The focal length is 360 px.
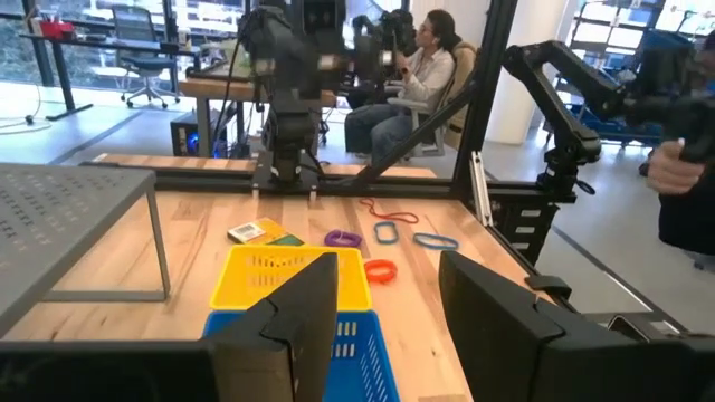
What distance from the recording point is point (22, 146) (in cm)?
281.6

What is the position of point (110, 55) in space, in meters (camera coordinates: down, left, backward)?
(-1.550, 2.597, -3.719)

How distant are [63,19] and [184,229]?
170.86 inches

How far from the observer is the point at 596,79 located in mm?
672

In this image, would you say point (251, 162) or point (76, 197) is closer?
point (76, 197)

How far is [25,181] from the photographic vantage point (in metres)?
0.303

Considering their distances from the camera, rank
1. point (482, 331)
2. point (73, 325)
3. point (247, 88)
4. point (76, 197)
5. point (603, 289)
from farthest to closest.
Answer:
1. point (603, 289)
2. point (247, 88)
3. point (73, 325)
4. point (76, 197)
5. point (482, 331)

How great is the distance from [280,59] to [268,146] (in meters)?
0.254

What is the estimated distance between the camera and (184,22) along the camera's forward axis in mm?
3509

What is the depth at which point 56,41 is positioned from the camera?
336.6 cm

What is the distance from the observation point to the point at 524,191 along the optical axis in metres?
0.789

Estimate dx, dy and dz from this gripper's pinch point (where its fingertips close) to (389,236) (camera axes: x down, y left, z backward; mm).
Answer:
(33, -38, -486)

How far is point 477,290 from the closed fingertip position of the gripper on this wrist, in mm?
33

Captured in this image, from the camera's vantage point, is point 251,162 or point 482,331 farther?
point 251,162

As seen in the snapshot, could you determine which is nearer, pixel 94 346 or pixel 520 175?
pixel 94 346

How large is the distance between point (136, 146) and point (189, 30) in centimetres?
132.3

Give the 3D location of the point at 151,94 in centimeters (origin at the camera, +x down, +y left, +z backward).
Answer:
(-119.7, 226.7, -390.3)

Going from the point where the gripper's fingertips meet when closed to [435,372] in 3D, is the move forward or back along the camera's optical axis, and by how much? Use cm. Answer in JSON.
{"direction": "forward", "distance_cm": 24.9}

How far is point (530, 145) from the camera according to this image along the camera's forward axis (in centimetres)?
434.6

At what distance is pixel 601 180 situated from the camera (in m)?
3.823

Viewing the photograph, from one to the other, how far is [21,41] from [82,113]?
2.695 feet

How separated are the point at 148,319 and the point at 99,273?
11.6cm

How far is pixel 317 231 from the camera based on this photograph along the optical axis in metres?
0.584

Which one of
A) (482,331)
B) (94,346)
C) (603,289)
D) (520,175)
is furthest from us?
(520,175)

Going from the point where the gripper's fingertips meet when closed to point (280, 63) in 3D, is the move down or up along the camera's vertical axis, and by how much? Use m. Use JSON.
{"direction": "up", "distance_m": 0.190}

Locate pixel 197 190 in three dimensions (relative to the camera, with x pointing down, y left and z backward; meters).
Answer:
(-0.026, 0.303, -0.672)

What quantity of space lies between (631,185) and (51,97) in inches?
244.99
